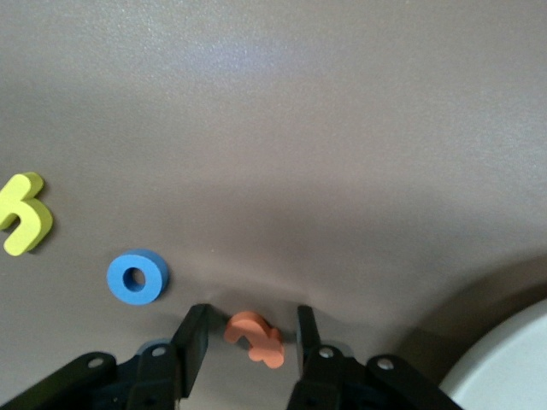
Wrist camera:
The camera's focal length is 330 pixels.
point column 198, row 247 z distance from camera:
6 inches
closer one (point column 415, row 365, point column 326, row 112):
point column 326, row 112
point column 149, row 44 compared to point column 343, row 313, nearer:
point column 149, row 44
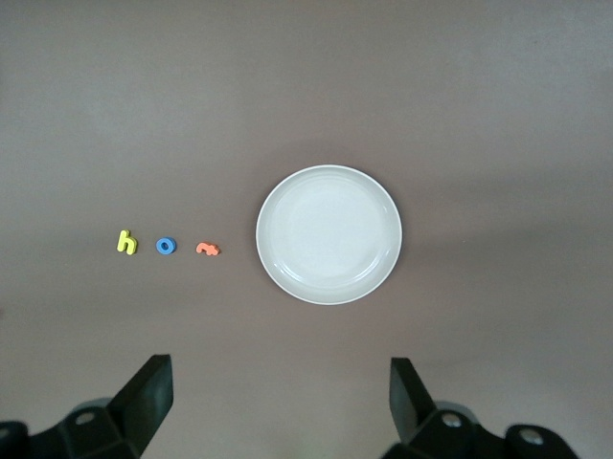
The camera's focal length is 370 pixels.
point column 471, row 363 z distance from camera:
22 inches
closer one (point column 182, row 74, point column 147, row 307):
point column 182, row 74
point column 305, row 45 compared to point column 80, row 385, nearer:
point column 305, row 45
